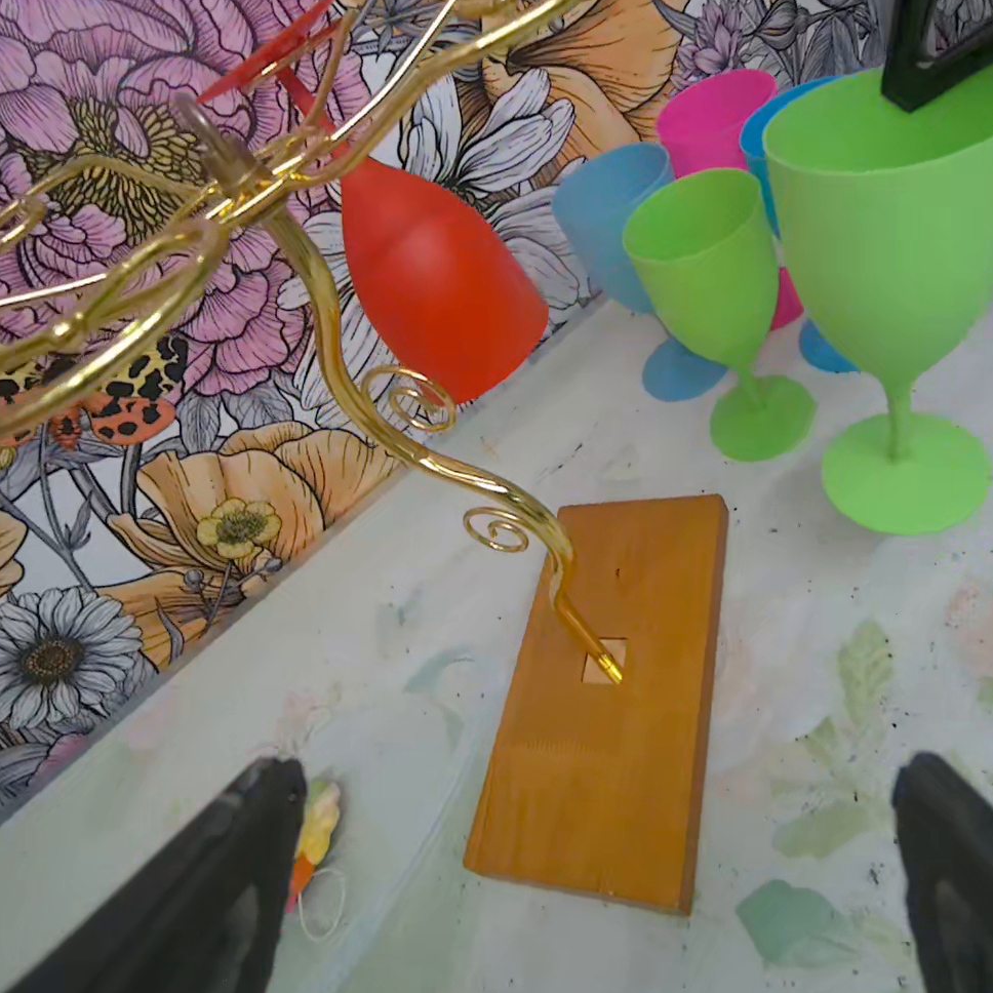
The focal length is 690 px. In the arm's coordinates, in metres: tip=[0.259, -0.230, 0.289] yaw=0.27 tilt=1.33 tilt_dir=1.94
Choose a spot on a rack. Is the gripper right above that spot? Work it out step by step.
Rack: pixel (603, 719)
Where the gripper would land: below the image
Offset right in the image ~ -0.101 m
Offset up in the image ~ 0.142 m
Image right, in the arm's axes = (cos(yaw), sin(yaw)) = (cos(0.27), sin(0.27)) = (0.964, 0.267)
Image up, in the arm's axes = (-sin(yaw), cos(yaw)) = (-0.267, 0.964)
Move = offset right * image right + offset up * image up = -0.101 * (0.964, 0.267) + 0.142 * (-0.267, 0.964) = (-0.135, 0.110) m
New position = tip + move = (0.259, -0.230) + (-0.135, 0.110) = (0.124, -0.120) m
Length of the move = sqrt((-0.135)**2 + 0.110**2) = 0.174 m
Lined up (within 0.02 m)? 0.174 >= 0.02, so no
